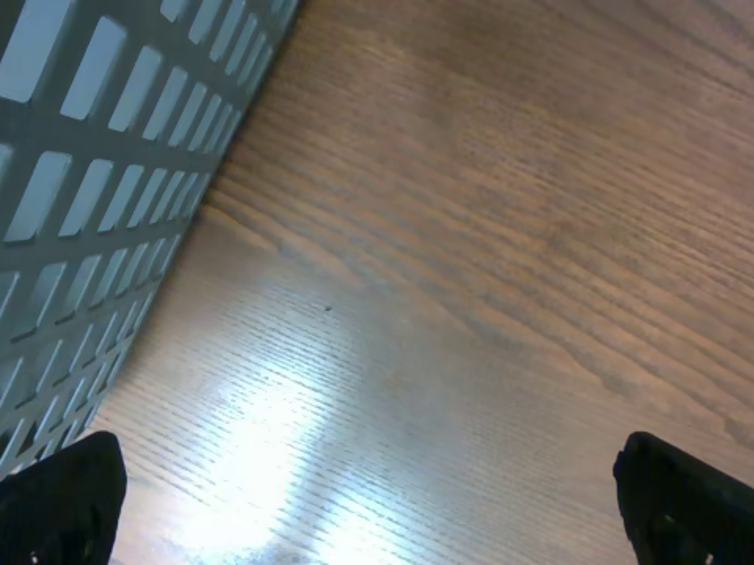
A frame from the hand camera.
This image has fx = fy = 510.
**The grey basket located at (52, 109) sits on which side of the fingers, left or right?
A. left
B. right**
A.

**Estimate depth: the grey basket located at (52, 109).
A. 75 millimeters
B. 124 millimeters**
B.

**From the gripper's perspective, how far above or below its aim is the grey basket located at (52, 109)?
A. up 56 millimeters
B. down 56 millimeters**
A.

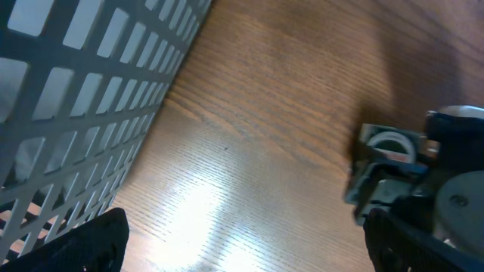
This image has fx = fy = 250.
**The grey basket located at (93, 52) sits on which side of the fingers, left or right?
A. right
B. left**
B.

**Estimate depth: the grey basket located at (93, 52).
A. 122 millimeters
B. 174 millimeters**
A.

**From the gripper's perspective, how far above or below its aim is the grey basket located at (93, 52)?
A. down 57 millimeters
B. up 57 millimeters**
B.

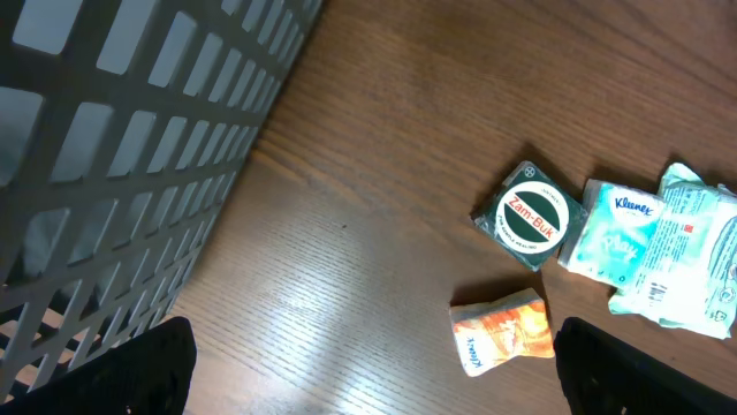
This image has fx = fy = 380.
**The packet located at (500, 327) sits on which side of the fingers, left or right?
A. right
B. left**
A.

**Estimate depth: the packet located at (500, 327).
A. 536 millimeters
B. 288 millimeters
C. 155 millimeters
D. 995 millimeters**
B.

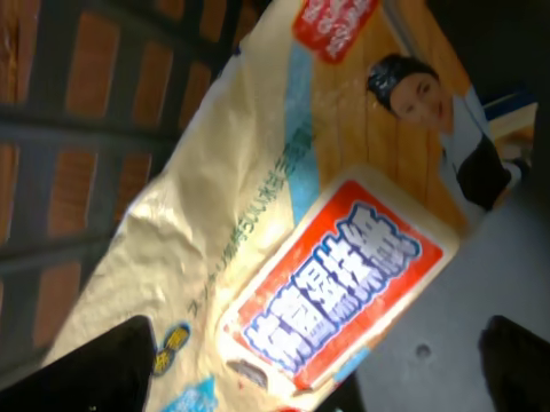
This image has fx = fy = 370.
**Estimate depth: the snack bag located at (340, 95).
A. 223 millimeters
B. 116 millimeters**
B.

